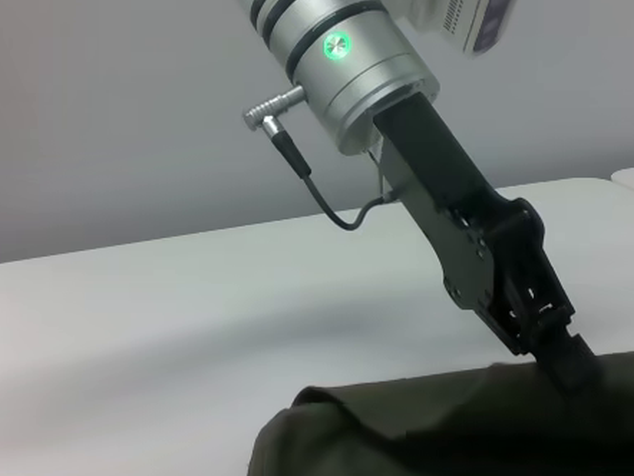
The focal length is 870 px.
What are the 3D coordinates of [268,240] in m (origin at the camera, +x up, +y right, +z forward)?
(-0.002, -0.042, 0.767)

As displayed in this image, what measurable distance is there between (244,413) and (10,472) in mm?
123

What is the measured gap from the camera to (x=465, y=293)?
1.483ft

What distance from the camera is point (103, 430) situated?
485 mm

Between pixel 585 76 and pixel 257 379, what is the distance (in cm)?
54.3

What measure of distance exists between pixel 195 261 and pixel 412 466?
35.4 centimetres

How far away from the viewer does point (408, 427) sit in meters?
0.446

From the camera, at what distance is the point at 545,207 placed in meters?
0.797

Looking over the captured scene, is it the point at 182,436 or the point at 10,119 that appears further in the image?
the point at 10,119

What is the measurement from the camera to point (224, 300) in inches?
25.45

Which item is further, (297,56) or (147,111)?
(147,111)

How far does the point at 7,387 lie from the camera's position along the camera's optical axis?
0.538m

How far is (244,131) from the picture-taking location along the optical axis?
0.833m

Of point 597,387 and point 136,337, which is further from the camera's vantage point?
point 136,337

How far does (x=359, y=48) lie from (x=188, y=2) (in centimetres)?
38.6

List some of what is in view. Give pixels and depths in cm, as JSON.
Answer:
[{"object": "shirt", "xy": [501, 469], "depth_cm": 40.9}]

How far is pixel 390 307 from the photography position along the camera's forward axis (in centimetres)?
61.1

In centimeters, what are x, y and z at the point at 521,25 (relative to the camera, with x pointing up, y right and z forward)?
(21.4, 20.5, 86.4)
